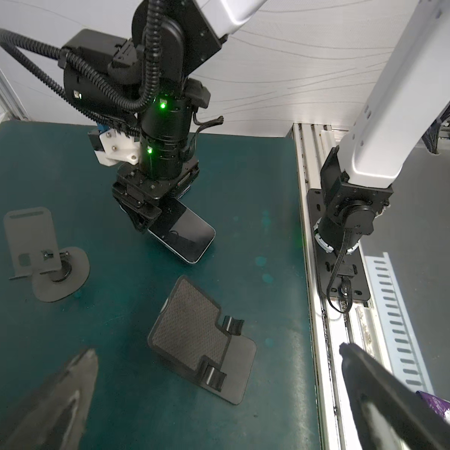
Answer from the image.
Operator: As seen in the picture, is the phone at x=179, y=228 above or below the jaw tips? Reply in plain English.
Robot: In the picture, the phone at x=179, y=228 is above the jaw tips.
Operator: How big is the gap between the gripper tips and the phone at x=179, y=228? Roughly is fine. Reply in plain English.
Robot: Around 30cm to the phone at x=179, y=228.
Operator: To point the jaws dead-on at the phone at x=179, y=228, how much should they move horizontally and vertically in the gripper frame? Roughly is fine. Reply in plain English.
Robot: It's 6cm left and 10cm down.
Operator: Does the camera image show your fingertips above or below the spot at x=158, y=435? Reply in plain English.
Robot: The fingertips appear above the spot at x=158, y=435 in the camera image.
